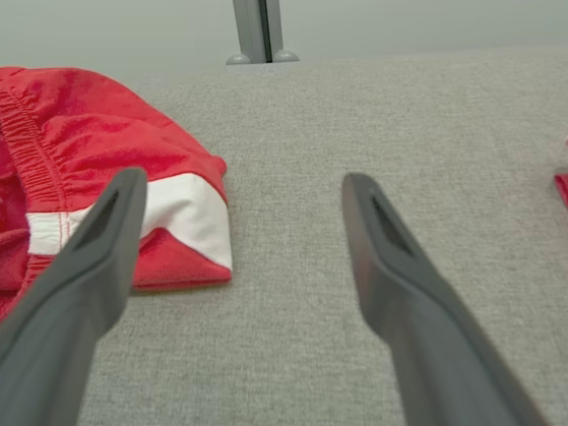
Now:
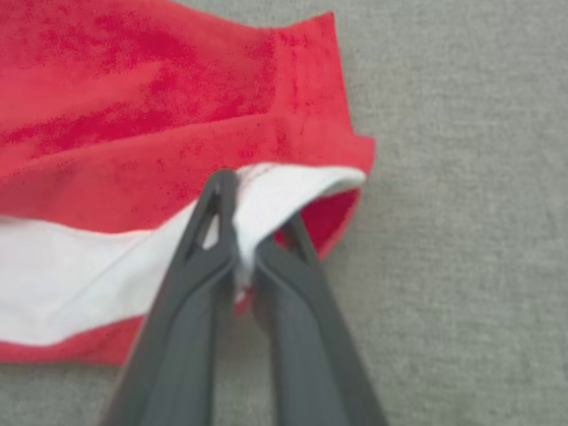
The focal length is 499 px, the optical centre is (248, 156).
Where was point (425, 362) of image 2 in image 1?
[326, 298]
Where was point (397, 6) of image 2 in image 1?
[322, 121]
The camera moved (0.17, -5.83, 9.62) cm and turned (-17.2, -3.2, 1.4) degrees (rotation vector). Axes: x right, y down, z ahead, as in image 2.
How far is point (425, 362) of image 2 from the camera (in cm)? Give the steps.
Same point in image 1: (326, 298)
Lens distortion: small
Without the rotation = (326, 298) rotated by (17.2, 3.2, -1.4) degrees = (353, 143)
Shift in y = 143 − 362 = -219 px
Pixels from centre = 143 − 156 = -13 px
Depth = (focal length × move down − pixels from centre × move ahead) ÷ shift = (499 × (-5.83) − (-13) × 9.62) ÷ (-219) = (-2909.17 − (-125.06)) ÷ (-219) = -2784.11 ÷ (-219) = 12.7 cm
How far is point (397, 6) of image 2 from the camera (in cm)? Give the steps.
Same point in image 1: (322, 121)
Lens distortion: small
Without the rotation = (322, 121) rotated by (17.2, 3.2, -1.4) degrees = (354, -41)
Shift in y = -41 − 6 = -47 px
Pixels from centre = -41 − 156 = -197 px
Depth = (focal length × move down − pixels from centre × move ahead) ÷ shift = (499 × (-5.83) − (-197) × 9.62) ÷ (-47) = (-2909.17 − (-1895.14)) ÷ (-47) = -1014.03 ÷ (-47) = 21.6 cm
